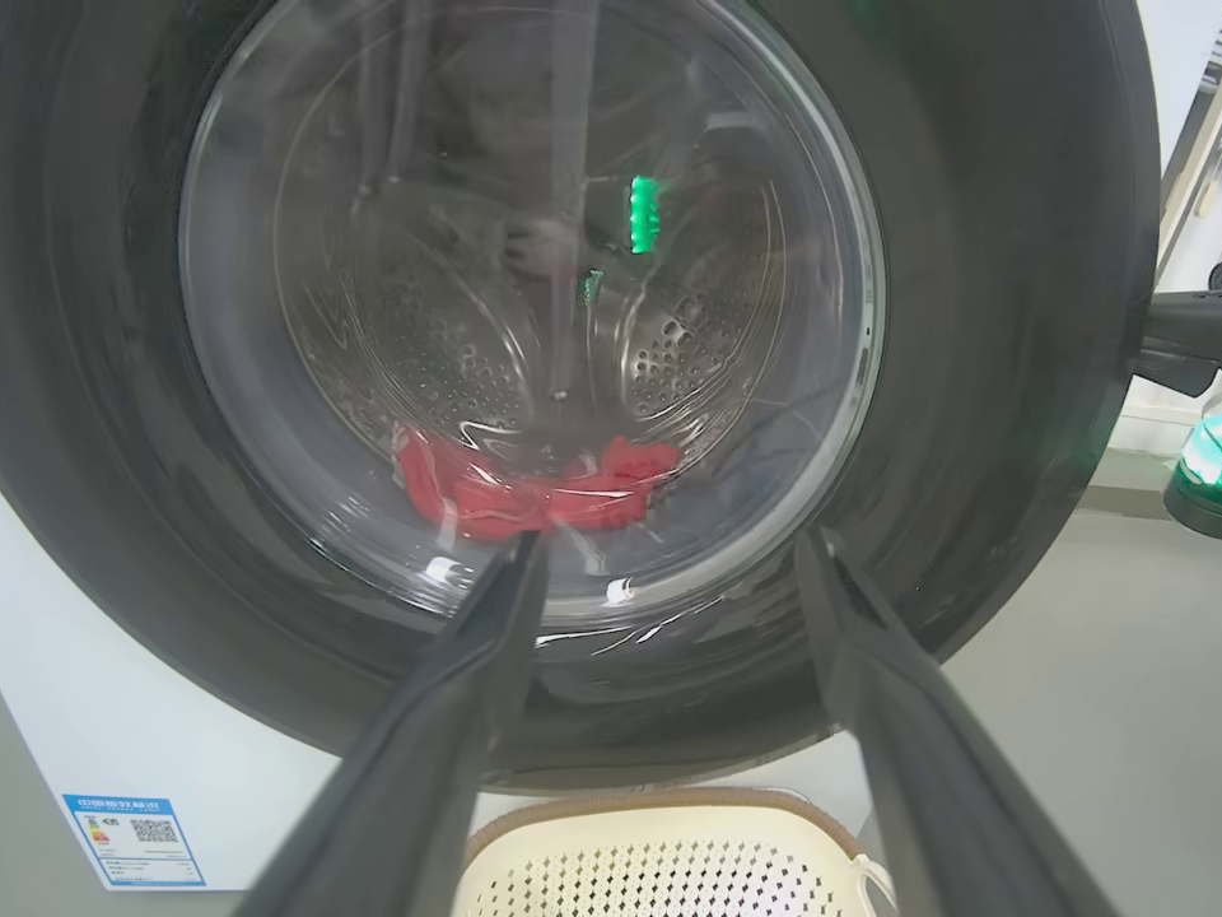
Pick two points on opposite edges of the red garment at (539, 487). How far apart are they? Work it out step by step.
Physical size ≈ 14.8 cm
Edges: (403, 479), (648, 494)
Apparent size = sqrt((648 - 403)^2 + (494 - 479)^2) = 245 px
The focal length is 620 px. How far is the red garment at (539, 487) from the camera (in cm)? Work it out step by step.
Depth = focal length * physical size / apparent size = 620 * 14.8 / 245 = 37.5 cm
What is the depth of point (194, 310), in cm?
26.8
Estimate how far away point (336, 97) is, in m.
0.263
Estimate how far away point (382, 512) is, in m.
0.354
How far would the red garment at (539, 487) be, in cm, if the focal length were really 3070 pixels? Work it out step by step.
Depth = focal length * physical size / apparent size = 3070 * 14.8 / 245 = 185.5 cm
